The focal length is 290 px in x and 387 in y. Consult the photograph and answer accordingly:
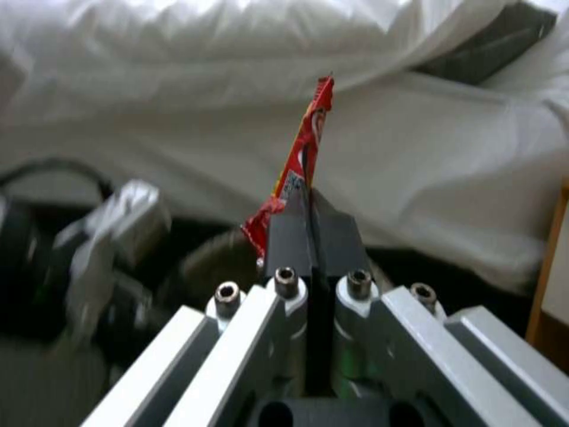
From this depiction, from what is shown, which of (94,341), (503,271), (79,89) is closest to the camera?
(94,341)

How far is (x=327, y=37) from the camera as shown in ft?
1.194

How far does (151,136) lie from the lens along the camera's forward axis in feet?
1.149

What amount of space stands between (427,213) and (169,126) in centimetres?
37.2

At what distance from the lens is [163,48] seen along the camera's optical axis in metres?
0.317

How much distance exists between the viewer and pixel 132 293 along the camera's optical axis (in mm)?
220

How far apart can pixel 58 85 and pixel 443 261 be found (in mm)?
531

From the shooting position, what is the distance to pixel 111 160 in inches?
13.86

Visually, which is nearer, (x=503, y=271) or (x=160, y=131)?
(x=160, y=131)

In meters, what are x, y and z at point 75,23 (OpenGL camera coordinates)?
(-0.223, 0.152, -0.303)

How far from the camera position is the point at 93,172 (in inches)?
13.90

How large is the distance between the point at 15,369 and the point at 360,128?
1.740 feet

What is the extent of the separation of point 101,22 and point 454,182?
1.592ft

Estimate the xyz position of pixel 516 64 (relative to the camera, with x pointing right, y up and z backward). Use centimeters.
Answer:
(45.5, 22.0, -56.1)

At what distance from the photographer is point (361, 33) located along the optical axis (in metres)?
0.376

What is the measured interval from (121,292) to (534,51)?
74.3cm

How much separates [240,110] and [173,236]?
164mm

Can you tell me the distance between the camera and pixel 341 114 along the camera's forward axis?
1.322ft

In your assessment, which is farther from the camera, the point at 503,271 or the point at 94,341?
the point at 503,271

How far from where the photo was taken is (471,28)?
1.511ft

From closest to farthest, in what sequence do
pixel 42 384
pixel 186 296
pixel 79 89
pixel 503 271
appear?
pixel 186 296 < pixel 79 89 < pixel 42 384 < pixel 503 271

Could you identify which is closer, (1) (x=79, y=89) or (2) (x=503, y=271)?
(1) (x=79, y=89)

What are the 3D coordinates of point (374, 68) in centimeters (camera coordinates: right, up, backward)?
(12.1, 14.7, -38.7)
